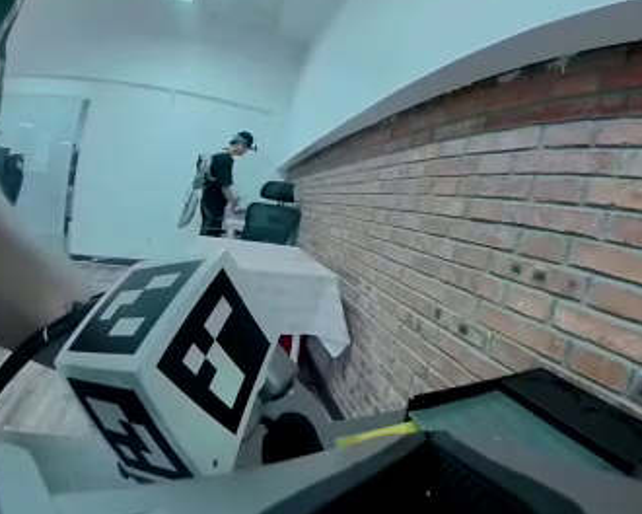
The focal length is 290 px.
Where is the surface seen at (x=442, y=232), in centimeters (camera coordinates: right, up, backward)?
(34.0, 7.6, -79.2)

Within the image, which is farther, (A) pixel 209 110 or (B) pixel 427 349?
(A) pixel 209 110

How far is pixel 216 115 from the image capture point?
3.93 m

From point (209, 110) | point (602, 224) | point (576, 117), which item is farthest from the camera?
point (209, 110)

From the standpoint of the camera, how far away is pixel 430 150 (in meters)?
0.91

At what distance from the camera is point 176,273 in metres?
0.13

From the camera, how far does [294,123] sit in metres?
3.03

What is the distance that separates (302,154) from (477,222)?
217.6 cm

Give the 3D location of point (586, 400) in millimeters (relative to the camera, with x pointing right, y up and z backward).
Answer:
(326, -185, -242)

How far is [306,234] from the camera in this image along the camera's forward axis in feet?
7.98

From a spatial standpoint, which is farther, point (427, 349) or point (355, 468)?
point (427, 349)

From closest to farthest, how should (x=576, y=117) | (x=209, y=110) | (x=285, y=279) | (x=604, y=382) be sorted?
(x=604, y=382)
(x=576, y=117)
(x=285, y=279)
(x=209, y=110)

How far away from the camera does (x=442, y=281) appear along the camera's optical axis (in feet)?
2.49

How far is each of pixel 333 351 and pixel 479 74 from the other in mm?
1178

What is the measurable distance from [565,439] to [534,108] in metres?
0.67

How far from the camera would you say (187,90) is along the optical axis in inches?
149.91

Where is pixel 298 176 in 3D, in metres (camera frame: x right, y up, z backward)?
(-0.248, 0.830, -3.157)

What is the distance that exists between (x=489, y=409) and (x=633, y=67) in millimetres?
646

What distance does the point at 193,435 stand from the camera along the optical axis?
101mm

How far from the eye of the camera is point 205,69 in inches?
149.31

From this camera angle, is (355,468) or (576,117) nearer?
(355,468)

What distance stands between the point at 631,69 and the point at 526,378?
0.59 m

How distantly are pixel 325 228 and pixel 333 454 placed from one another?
187.4 centimetres
